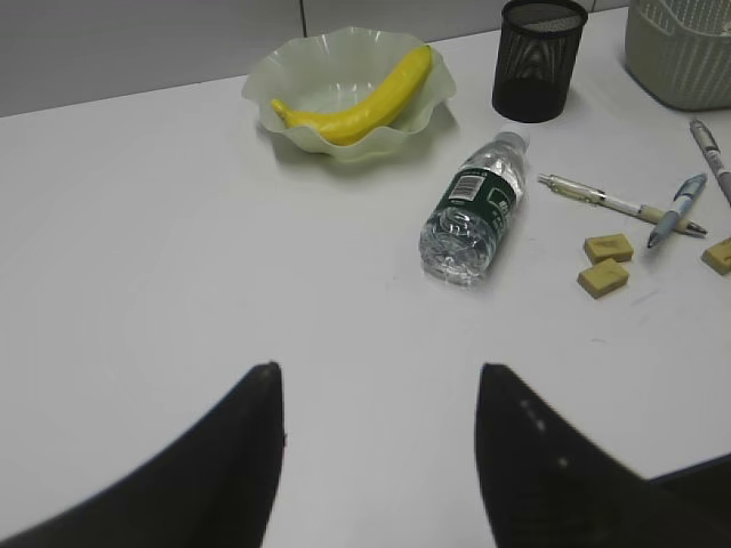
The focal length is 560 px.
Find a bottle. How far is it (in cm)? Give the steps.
Position in the image: (463, 233)
Edges: (449, 186), (511, 218)
Span in pixels = sqrt((511 - 449)**2 + (218 - 186)**2) = 70 px
Actual span ~ 5.6 cm
Distance = focal length * actual span / span in pixels = 560 * 5.6 / 70 = 44.8 cm
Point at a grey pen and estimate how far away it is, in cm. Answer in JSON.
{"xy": [691, 188], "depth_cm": 49.1}
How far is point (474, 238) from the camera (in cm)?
41.8
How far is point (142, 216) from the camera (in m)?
0.524
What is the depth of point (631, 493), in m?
0.073
